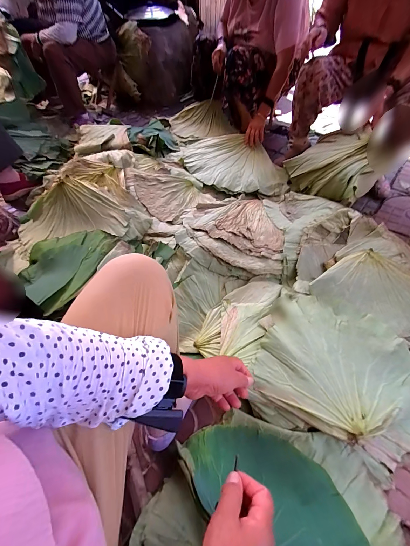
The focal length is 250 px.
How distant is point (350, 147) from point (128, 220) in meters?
0.971

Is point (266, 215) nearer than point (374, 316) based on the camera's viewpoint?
No

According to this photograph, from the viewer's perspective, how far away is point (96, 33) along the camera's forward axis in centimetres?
167.4

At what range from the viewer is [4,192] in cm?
135.5

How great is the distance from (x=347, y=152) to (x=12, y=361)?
127.6 centimetres

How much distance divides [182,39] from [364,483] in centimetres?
278.9

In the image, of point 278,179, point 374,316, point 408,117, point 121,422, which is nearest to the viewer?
point 121,422

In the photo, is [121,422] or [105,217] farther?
[105,217]

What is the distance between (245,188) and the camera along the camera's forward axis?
1195mm

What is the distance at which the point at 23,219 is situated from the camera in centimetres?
112.8

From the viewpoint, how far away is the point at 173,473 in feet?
2.020

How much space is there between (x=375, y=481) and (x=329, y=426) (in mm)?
169

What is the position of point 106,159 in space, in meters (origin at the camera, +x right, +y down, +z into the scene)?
(-0.453, -0.523, 1.159)

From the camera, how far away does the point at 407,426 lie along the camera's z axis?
63.2 centimetres

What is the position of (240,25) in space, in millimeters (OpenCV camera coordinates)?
(210, -1464, 1491)

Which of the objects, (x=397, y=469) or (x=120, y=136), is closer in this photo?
(x=397, y=469)

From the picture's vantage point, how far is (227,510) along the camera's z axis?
278 millimetres

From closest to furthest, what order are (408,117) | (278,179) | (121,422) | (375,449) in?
(121,422) < (375,449) < (408,117) < (278,179)

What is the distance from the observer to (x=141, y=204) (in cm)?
107.7

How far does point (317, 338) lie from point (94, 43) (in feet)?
7.343

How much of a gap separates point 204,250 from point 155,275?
1.417 ft

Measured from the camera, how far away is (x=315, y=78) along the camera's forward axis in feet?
3.483

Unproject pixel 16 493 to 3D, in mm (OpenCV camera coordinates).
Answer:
(-135, 157, 180)
